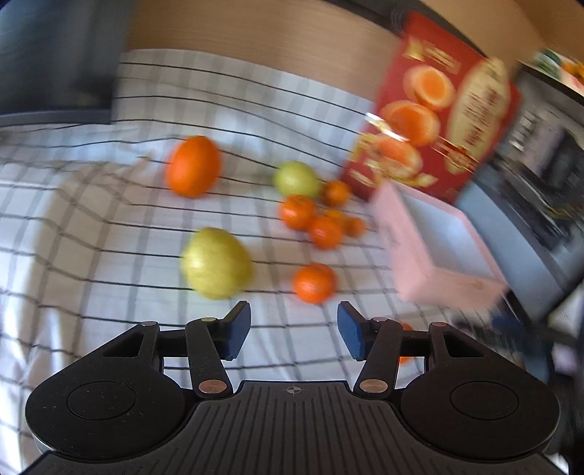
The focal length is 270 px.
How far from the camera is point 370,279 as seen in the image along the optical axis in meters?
0.34

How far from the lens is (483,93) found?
335mm

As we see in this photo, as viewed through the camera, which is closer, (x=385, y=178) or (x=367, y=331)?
(x=367, y=331)

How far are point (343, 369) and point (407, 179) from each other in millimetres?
343

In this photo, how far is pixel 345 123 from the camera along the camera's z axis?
459mm

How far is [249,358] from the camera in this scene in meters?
0.21

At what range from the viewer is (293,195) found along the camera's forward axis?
0.35 metres

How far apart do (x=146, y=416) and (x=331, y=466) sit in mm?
40

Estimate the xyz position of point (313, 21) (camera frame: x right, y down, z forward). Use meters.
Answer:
(0.034, -0.345, 0.326)

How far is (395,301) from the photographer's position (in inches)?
12.66

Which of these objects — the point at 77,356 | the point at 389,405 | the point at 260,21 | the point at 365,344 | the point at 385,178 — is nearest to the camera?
the point at 389,405

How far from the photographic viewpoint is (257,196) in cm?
38.5

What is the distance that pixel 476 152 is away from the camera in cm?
40.5

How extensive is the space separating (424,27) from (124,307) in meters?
0.54

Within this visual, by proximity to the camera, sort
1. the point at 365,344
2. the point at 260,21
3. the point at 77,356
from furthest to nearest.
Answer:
the point at 260,21 > the point at 77,356 > the point at 365,344

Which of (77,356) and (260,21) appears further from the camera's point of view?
(260,21)

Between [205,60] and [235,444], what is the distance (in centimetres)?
45.1

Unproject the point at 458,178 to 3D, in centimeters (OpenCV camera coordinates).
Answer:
(31.6, -11.8, 43.7)

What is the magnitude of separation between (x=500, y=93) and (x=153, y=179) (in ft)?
1.96

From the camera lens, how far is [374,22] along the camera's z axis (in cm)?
33.3

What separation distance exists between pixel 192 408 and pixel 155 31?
1.502ft

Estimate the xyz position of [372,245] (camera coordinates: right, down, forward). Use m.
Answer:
(0.120, 0.007, 0.391)

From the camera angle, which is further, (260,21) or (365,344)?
(260,21)
